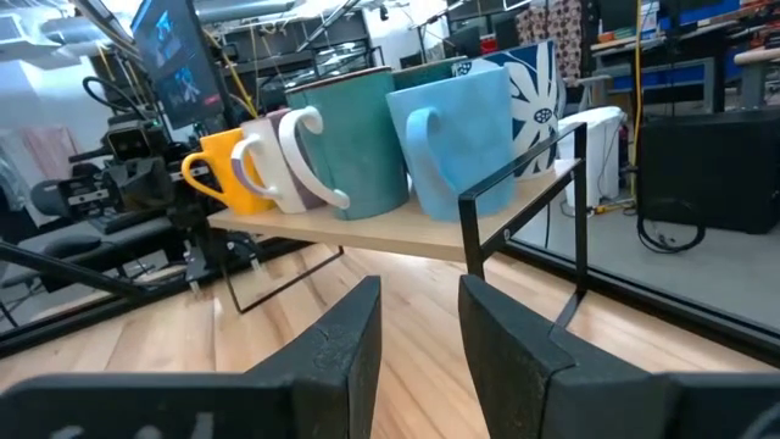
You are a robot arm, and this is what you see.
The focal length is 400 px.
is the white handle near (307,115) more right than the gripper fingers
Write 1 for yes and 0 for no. 0
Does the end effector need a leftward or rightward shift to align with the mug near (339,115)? Left!
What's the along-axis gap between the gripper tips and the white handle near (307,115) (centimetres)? 22.3 centimetres.
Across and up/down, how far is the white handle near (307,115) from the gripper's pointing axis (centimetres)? The gripper should go 7.3 centimetres left and 2.5 centimetres up.
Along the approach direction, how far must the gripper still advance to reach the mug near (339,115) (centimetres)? 22.9 centimetres from the fingertips.
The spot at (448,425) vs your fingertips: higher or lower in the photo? The spot at (448,425) is lower in the photo.
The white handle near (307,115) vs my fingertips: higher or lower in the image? The white handle near (307,115) is higher in the image.
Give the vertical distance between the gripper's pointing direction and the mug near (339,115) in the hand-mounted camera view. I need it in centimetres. A correction of 2.4 centimetres up.
